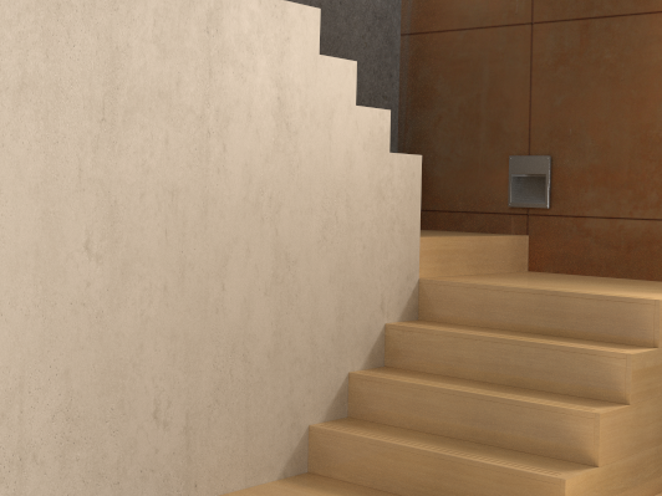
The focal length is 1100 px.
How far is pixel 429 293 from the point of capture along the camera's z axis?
192 inches

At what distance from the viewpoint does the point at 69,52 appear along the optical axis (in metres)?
3.29

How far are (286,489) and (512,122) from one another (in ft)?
8.18

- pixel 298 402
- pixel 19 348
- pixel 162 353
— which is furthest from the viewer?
pixel 298 402

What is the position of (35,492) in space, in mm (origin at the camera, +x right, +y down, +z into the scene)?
(-885, 734, 3301)

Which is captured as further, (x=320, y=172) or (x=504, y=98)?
(x=504, y=98)

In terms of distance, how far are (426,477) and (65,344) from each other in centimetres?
142

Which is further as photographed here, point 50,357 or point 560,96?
point 560,96

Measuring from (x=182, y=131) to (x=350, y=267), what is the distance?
110 cm

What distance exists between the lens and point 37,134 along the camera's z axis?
3221mm

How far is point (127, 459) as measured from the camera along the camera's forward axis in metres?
3.60

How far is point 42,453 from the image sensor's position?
331cm

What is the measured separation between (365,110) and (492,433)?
4.48ft

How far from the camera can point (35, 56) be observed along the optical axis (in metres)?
3.19

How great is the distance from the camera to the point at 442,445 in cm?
412

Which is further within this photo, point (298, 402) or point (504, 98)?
point (504, 98)

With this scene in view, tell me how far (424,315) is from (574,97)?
145 centimetres

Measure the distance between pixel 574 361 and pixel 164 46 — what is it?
1.90 meters

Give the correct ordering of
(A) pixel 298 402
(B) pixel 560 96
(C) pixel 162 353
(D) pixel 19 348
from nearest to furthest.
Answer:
(D) pixel 19 348 < (C) pixel 162 353 < (A) pixel 298 402 < (B) pixel 560 96

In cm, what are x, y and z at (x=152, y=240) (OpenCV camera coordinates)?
(-59, -2, 362)

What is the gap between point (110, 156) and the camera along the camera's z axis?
3453mm

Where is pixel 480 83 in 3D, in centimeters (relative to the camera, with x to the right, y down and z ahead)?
(78, -86, 585)

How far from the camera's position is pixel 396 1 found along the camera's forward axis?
20.0ft
